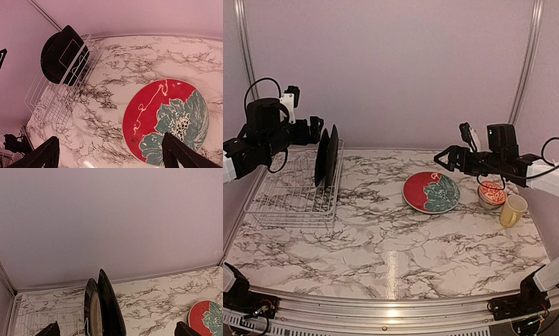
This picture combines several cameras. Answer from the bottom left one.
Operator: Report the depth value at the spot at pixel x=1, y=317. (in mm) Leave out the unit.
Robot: 374
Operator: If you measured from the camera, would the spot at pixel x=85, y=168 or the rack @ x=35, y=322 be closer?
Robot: spot at pixel x=85, y=168
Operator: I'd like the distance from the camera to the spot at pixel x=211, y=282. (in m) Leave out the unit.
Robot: 0.578
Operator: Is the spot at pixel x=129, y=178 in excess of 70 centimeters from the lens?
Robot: No
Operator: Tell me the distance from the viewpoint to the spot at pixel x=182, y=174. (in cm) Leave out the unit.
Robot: 38.8
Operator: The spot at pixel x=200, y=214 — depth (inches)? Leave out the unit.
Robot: 19.5
